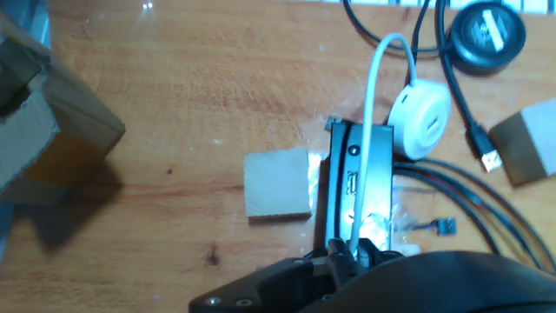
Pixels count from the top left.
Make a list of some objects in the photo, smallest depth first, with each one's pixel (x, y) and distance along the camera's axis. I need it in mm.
1. cardboard box: [525, 142], 294 mm
2. white round device: [419, 117], 297 mm
3. small black connector: [444, 226], 323 mm
4. black USB cable: [482, 146], 330 mm
5. small black connector: [479, 140], 332 mm

